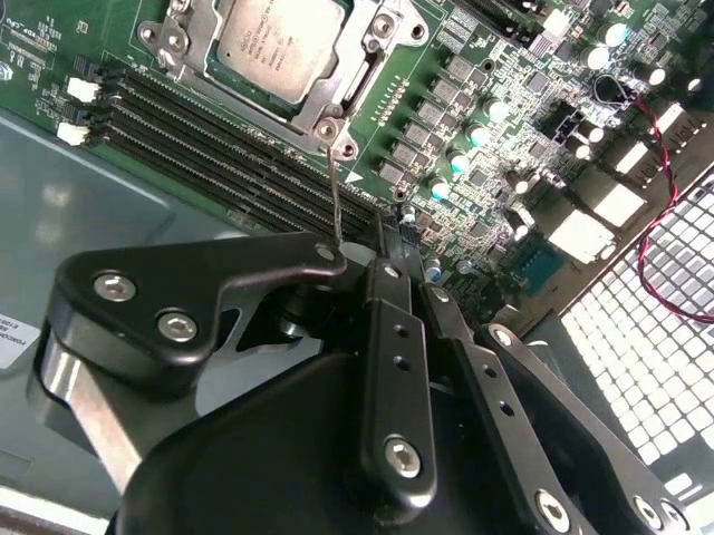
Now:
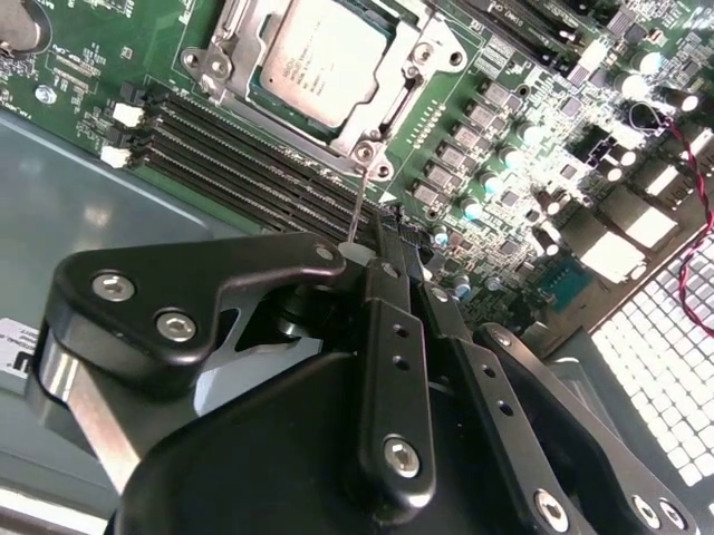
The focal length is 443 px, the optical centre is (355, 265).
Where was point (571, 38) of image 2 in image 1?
[533, 8]
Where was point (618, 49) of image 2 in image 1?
[584, 21]
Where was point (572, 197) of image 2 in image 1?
[542, 177]
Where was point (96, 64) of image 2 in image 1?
[52, 38]
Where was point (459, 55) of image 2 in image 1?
[421, 28]
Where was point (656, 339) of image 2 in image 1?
[622, 318]
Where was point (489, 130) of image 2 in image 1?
[454, 107]
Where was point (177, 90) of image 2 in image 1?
[136, 66]
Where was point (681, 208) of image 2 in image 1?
[650, 187]
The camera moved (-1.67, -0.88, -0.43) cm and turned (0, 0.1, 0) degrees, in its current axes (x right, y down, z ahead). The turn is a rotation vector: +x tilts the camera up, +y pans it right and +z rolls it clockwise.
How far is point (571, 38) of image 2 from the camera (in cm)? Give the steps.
In image 1: (533, 8)
Lens distortion: small
Corrected for the turn = (533, 8) rotated by (0, -0.1, 0) degrees = (532, 8)
Parallax in x = 532 − 571 = -39 px
Pixels from centre = 532 − 355 = 177 px
Depth = (focal length × move right − pixels from centre × move ahead) / parallax = (443 × (-1.67) − 177 × (-0.43)) / (-39) = (-739.81 − (-76.11)) / (-39) = -663.7 / (-39) = 17.0 cm
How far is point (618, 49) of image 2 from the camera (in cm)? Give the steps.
In image 1: (584, 21)
Lens distortion: small
Corrected for the turn = (584, 21) rotated by (0, -0.1, 0) degrees = (583, 21)
Parallax in x = 583 − 618 = -35 px
Pixels from centre = 583 − 355 = 228 px
Depth = (focal length × move right − pixels from centre × move ahead) / parallax = (443 × (-1.67) − 228 × (-0.43)) / (-35) = (-739.81 − (-98.04)) / (-35) = -641.77 / (-35) = 18.3 cm
